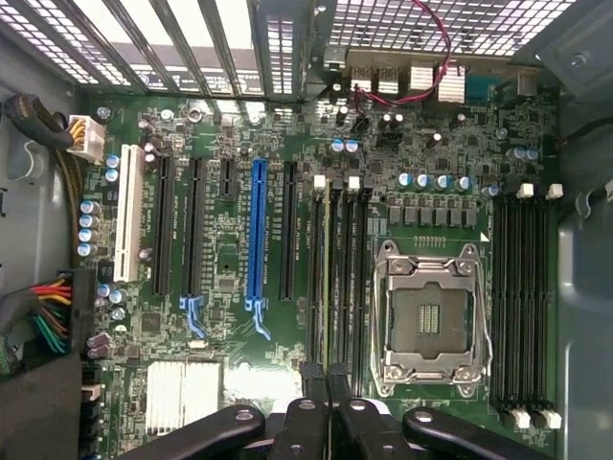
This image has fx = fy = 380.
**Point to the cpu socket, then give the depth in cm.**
427,322, 25.2cm

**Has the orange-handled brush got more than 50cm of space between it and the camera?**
No orange-handled brush in this image

